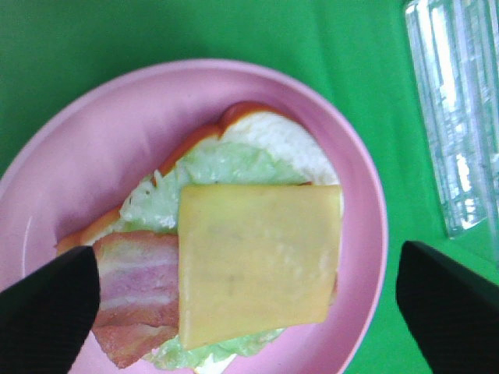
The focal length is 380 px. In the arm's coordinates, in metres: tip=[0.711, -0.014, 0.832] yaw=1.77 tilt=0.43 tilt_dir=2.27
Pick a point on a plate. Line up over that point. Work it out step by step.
Plate: at (83, 161)
Where the gripper would land: (194, 216)
Error right in the image ≈ -0.046 m
Error up in the image ≈ 0.025 m
Image right, in the arm's axes = (cos(yaw), sin(yaw)) = (cos(1.77), sin(1.77)) = (-0.198, 0.980)
Image up, in the arm's axes = (-sin(yaw), cos(yaw)) = (-0.980, -0.198)
Move = error right × image right + error up × image up = -0.046 × (-0.198, 0.980) + 0.025 × (-0.980, -0.198) = (-0.015, -0.050) m
New position = tip + move = (0.711, -0.014) + (-0.015, -0.050) = (0.696, -0.064) m
Length of the move = √((-0.015)² + (-0.050)²) = 0.052 m
Lined up to begin with (within 0.02 m)? 0.052 ≥ 0.02, so no
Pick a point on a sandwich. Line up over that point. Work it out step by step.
Sandwich: at (257, 151)
Where the gripper would land: (194, 216)
Error right in the image ≈ 0.033 m
Error up in the image ≈ 0.029 m
Image right, in the arm's axes = (cos(yaw), sin(yaw)) = (cos(1.77), sin(1.77)) = (-0.198, 0.980)
Image up, in the arm's axes = (-sin(yaw), cos(yaw)) = (-0.980, -0.198)
Move = error right × image right + error up × image up = 0.033 × (-0.198, 0.980) + 0.029 × (-0.980, -0.198) = (-0.035, 0.027) m
New position = tip + move = (0.711, -0.014) + (-0.035, 0.027) = (0.676, 0.013) m
Length of the move = √((-0.035)² + 0.027²) = 0.044 m
Lined up to begin with (within 0.02 m)? 0.044 ≥ 0.02, so no
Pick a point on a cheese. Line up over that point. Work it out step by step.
Cheese: at (260, 245)
Where the gripper would land: (194, 216)
Error right in the image ≈ 0.034 m
Error up in the image ≈ -0.018 m
Image right, in the arm's axes = (cos(yaw), sin(yaw)) = (cos(1.77), sin(1.77)) = (-0.198, 0.980)
Image up, in the arm's axes = (-sin(yaw), cos(yaw)) = (-0.980, -0.198)
Move = error right × image right + error up × image up = 0.034 × (-0.198, 0.980) + (-0.018) × (-0.980, -0.198) = (0.011, 0.037) m
New position = tip + move = (0.711, -0.014) + (0.011, 0.037) = (0.722, 0.023) m
Length of the move = √(0.011² + 0.037²) = 0.039 m
Lined up to begin with (within 0.02 m)? 0.039 ≥ 0.02, so no
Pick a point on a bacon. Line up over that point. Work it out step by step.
Bacon: at (137, 261)
Where the gripper would land: (194, 216)
Error right in the image ≈ -0.026 m
Error up in the image ≈ -0.020 m
Image right, in the arm's axes = (cos(yaw), sin(yaw)) = (cos(1.77), sin(1.77)) = (-0.198, 0.980)
Image up, in the arm's axes = (-sin(yaw), cos(yaw)) = (-0.980, -0.198)
Move = error right × image right + error up × image up = -0.026 × (-0.198, 0.980) + (-0.020) × (-0.980, -0.198) = (0.025, -0.022) m
New position = tip + move = (0.711, -0.014) + (0.025, -0.022) = (0.736, -0.036) m
Length of the move = √(0.025² + (-0.022)²) = 0.033 m
Lined up to begin with (within 0.02 m)? 0.033 ≥ 0.02, so no
